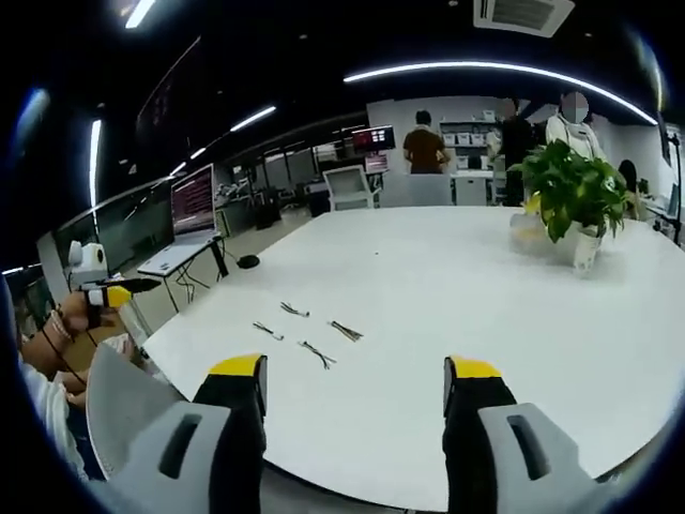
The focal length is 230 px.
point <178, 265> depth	0.518 metres.
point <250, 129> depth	4.719 metres.
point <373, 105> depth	4.875 metres.
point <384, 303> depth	0.449 metres.
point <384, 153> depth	3.172 metres.
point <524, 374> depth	0.218 metres.
